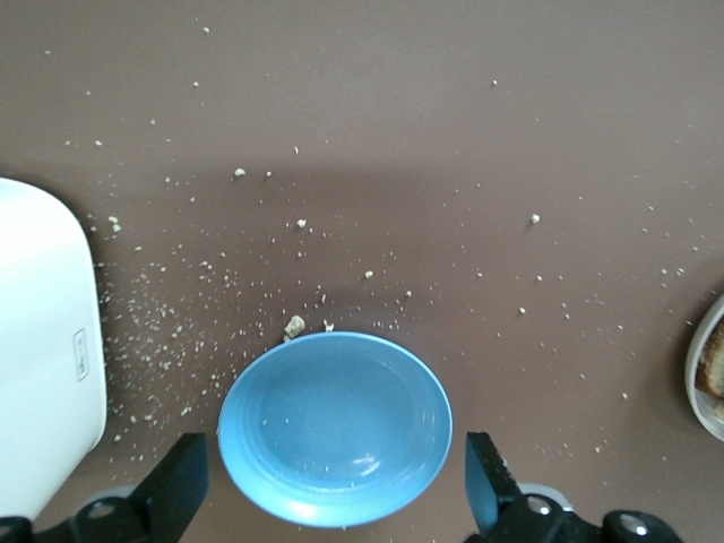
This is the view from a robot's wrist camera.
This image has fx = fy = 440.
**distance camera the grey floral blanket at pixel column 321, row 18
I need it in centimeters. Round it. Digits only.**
not in frame

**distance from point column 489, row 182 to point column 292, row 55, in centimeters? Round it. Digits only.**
17

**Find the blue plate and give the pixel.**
column 334, row 428

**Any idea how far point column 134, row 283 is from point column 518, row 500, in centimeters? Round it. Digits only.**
32

